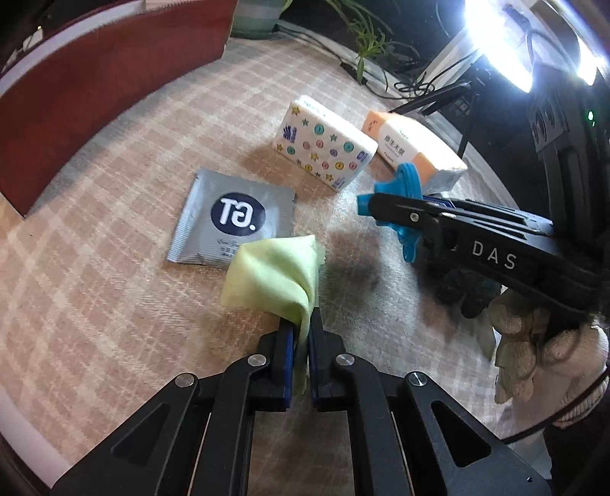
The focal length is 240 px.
Looking through the camera, point 333,206 is about 19.6 cm away.
Point 111,154 sits 13.4 cm from the camera.
Of point 393,394 and point 141,158, the one nearer the lens is point 393,394.
Of point 171,153 and point 363,394, the one farther from the camera is point 171,153.
The depth of point 336,381 is 7.4 cm.
